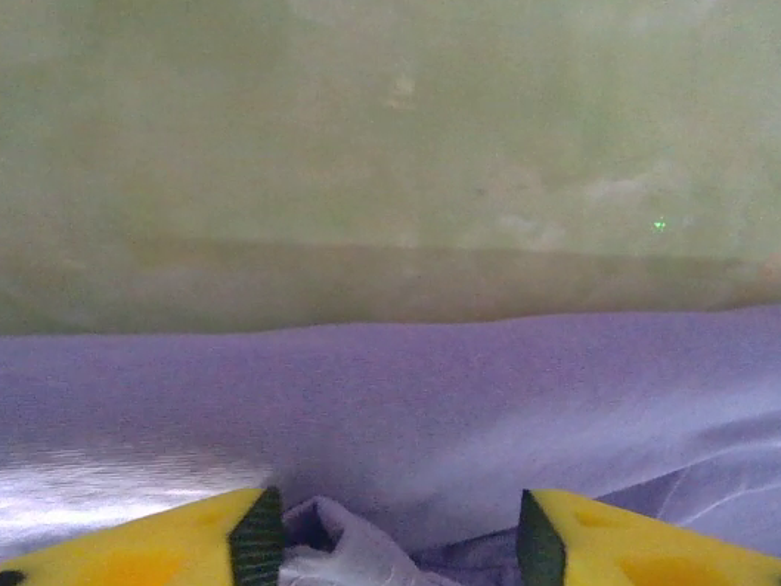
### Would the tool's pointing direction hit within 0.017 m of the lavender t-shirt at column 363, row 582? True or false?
False.

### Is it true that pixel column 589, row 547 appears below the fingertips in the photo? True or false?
True.

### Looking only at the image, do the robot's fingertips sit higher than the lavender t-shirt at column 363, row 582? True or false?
True.

